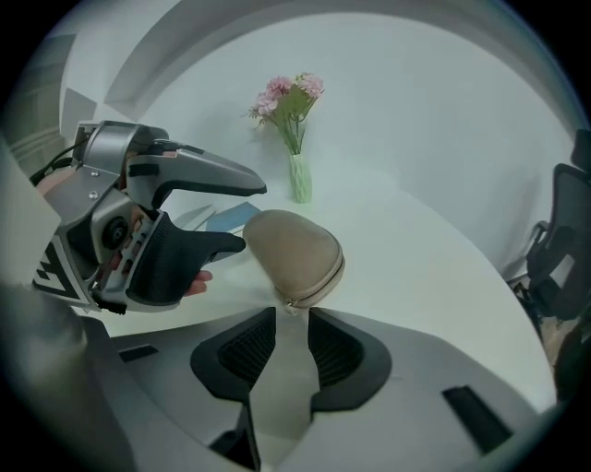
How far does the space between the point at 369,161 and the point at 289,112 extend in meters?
0.254

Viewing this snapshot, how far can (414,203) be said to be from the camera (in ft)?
0.808

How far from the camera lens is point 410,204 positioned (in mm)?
247

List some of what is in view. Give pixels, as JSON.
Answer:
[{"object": "case", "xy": [294, 252]}]

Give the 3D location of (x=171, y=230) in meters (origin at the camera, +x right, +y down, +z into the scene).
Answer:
(-0.116, -0.006, 0.107)

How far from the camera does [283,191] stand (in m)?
0.437

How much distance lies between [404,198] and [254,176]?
337mm

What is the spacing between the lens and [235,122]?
1.085ft

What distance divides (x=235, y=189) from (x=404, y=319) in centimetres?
19.0

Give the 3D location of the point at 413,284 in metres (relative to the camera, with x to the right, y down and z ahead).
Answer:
(0.129, 0.051, 0.121)

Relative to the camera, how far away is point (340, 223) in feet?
0.801

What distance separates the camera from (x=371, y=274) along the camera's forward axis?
0.486 feet

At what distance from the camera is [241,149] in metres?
0.378

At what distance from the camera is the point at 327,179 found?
15.33 inches

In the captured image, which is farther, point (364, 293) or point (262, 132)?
point (262, 132)

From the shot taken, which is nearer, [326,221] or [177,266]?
[177,266]

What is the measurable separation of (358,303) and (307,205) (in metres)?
0.272

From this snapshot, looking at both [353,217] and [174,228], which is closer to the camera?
[174,228]
